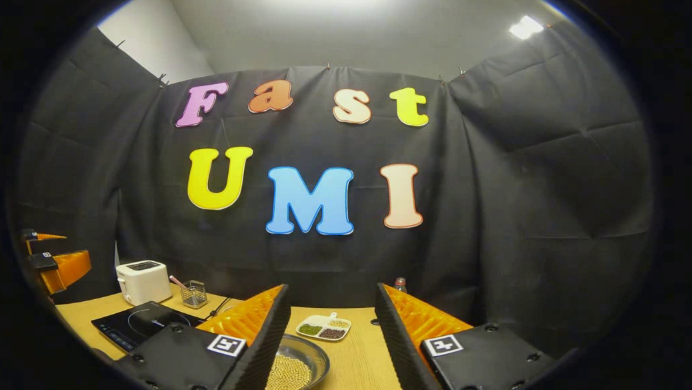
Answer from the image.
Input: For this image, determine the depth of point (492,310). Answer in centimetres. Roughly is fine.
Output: It's 59 cm away.
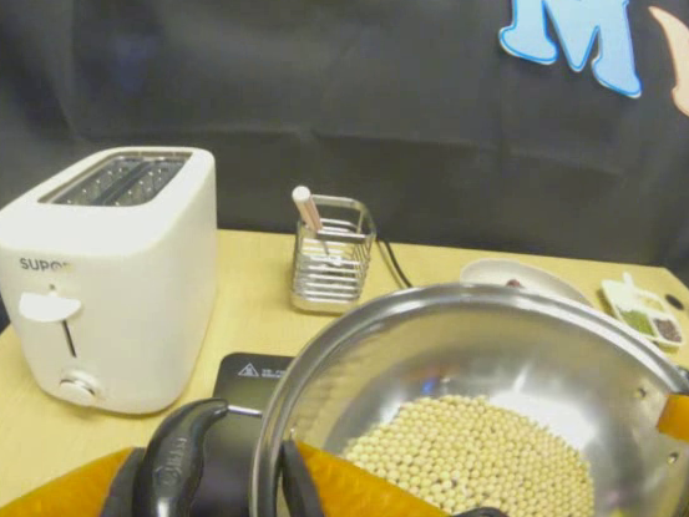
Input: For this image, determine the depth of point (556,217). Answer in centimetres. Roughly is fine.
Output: It's 73 cm away.
